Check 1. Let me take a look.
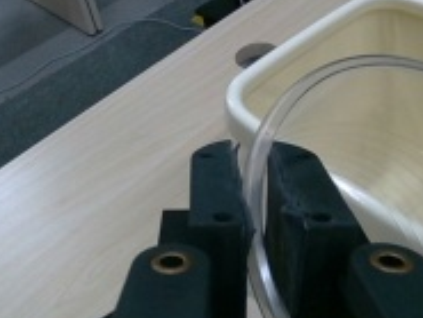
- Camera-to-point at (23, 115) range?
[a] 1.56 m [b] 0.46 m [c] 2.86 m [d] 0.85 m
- [a] 1.56 m
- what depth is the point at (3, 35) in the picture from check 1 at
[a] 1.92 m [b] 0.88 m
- [a] 1.92 m
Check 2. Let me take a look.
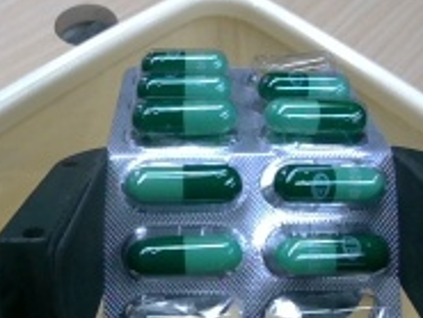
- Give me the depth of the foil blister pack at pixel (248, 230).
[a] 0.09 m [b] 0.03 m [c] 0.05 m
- [a] 0.09 m
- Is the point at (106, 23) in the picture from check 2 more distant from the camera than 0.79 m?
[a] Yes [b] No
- [b] No
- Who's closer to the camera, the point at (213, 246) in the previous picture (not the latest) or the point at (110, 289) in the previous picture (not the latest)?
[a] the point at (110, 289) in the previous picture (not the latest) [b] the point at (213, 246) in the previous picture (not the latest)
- [b] the point at (213, 246) in the previous picture (not the latest)
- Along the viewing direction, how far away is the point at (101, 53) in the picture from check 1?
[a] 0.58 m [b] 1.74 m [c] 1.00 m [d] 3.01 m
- [b] 1.74 m
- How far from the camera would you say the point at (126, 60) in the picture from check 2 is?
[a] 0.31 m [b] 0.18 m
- [b] 0.18 m
